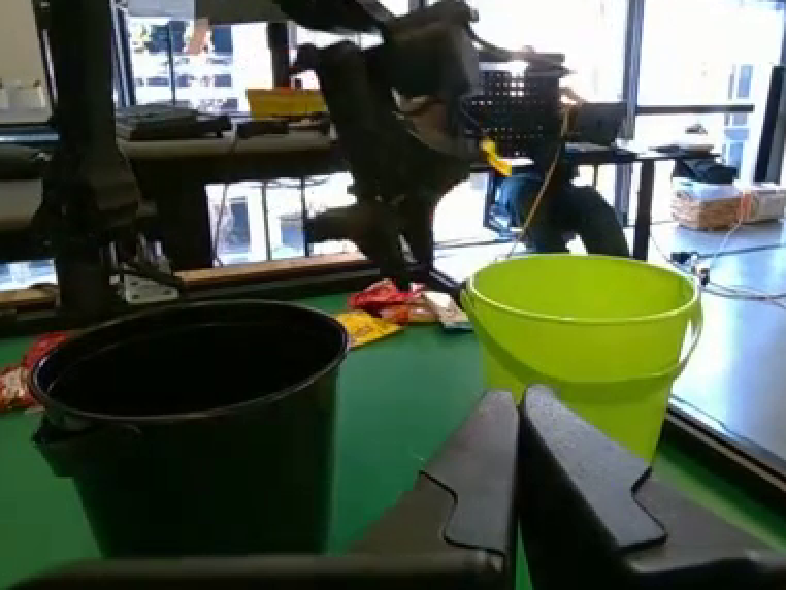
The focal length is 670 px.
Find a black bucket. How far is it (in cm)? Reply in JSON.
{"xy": [186, 395], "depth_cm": 39.8}
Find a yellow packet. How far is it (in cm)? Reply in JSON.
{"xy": [370, 329], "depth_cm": 65.7}
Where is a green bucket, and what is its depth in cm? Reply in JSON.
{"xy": [584, 302], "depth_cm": 49.2}
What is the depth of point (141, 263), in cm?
73.7
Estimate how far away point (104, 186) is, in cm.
63.1
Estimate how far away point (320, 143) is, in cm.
113.6
